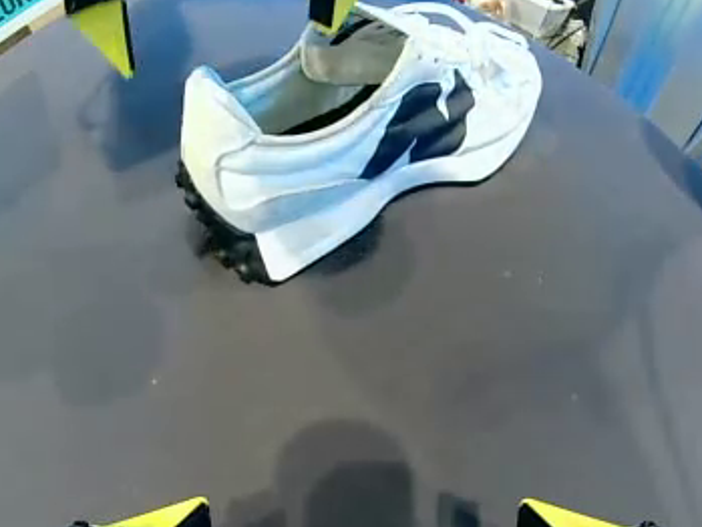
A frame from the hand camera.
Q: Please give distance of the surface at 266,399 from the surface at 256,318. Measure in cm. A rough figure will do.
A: Approx. 5 cm.
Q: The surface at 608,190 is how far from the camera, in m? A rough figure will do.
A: Approx. 0.29 m.
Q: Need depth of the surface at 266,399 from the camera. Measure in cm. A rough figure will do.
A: Approx. 21 cm.
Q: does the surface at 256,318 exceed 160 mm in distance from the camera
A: Yes.
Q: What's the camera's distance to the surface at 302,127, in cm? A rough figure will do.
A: Approx. 26 cm.
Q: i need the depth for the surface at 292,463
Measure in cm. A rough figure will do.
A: Approx. 20 cm.
